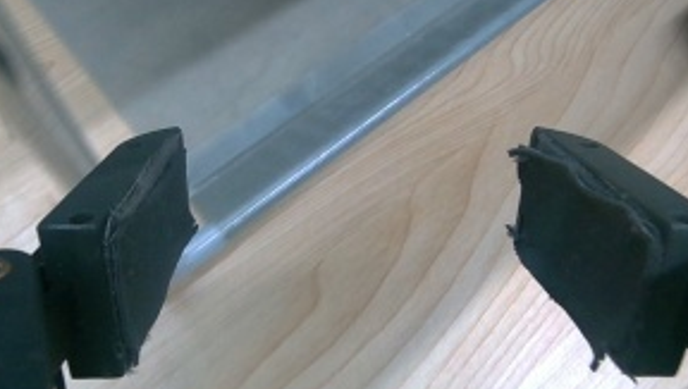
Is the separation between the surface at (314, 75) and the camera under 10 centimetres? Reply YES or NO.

NO.

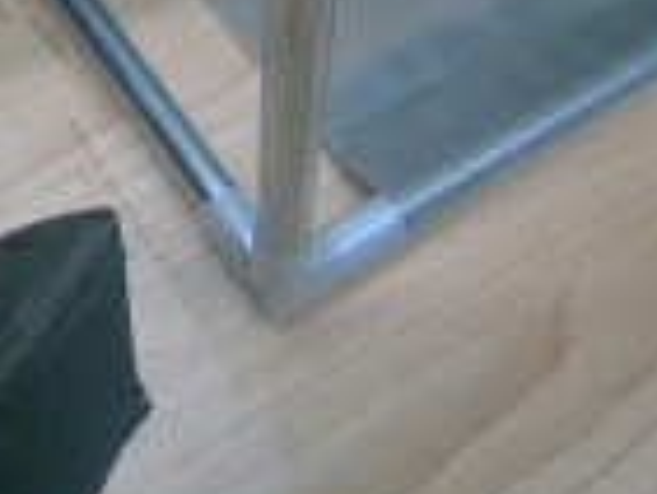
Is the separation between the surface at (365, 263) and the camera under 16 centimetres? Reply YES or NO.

NO.

